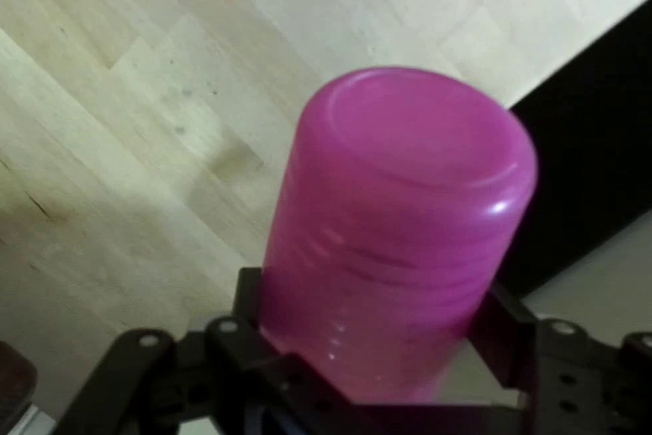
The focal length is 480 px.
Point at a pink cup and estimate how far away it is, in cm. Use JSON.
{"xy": [412, 170], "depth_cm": 11.5}
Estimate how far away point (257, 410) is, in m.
0.097
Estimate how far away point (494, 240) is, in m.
0.119
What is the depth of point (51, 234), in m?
0.275
